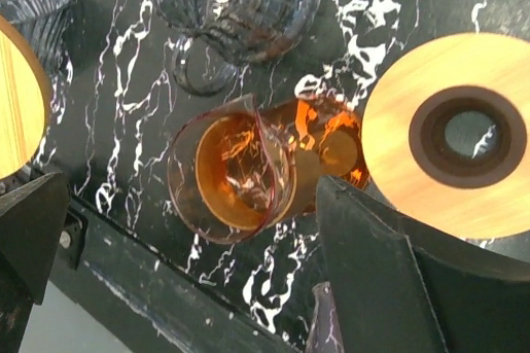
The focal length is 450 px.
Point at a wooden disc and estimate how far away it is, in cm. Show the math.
Location: (485, 198)
Opposite edges: (480, 33), (480, 237)
Span in the image = 237 - 33 = 204 px
Actual span ~ 11.7 cm
Distance = focal length * actual span / span in the image = 450 * 11.7 / 204 = 25.8 cm
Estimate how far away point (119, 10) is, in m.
0.462
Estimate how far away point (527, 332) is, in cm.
5.3
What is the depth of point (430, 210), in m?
0.272
